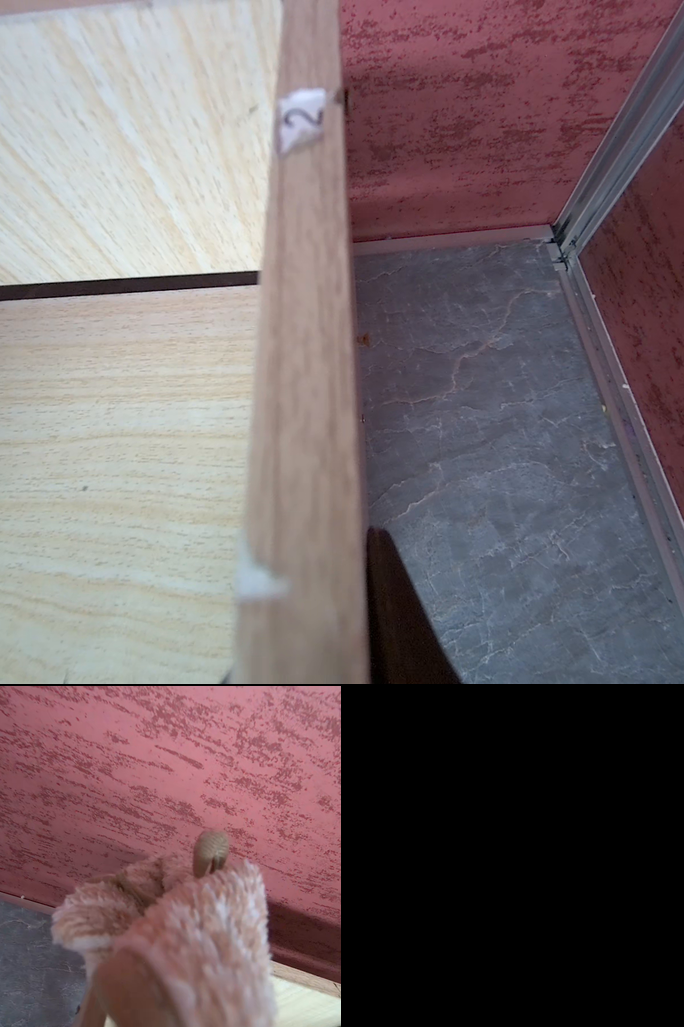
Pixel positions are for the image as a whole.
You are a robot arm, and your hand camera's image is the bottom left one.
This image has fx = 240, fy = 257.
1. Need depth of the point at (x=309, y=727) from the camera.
Maybe 283 mm.
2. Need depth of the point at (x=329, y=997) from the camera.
Maybe 165 mm.
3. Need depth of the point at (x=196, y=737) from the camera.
Maybe 294 mm.
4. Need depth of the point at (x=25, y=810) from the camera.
Maybe 374 mm.
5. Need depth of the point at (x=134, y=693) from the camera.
Maybe 268 mm.
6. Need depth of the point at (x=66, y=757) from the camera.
Maybe 317 mm.
